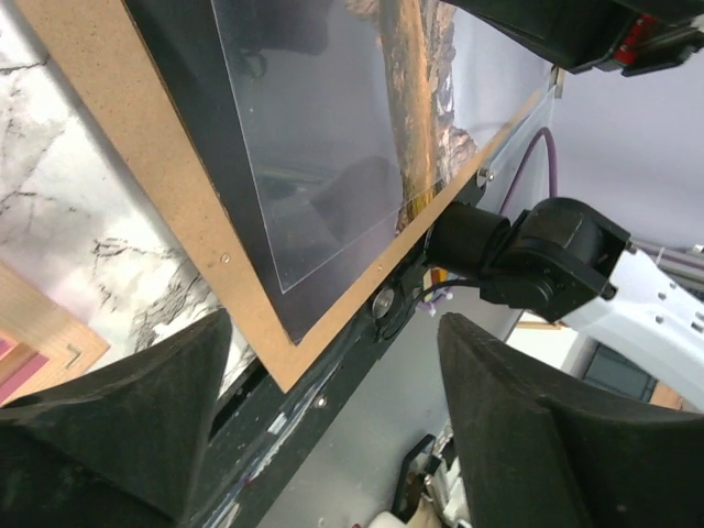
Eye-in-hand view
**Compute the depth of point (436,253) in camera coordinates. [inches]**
14.8

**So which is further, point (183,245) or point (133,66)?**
point (183,245)

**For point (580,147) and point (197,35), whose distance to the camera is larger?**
point (580,147)

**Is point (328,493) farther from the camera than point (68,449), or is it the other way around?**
point (328,493)

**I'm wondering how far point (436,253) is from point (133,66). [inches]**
10.9

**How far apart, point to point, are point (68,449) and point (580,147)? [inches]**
25.6

